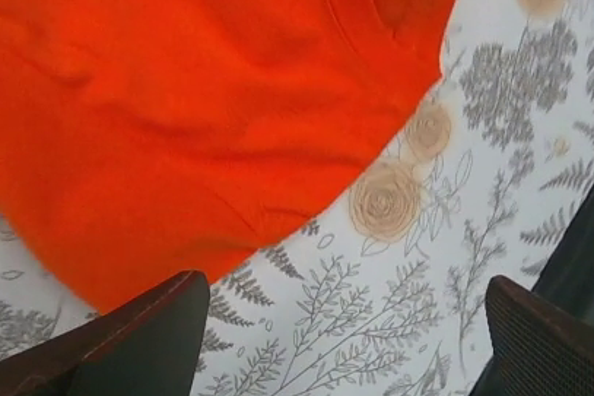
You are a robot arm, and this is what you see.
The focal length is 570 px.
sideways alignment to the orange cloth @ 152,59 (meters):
0.072 left
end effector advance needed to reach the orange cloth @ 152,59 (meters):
0.099
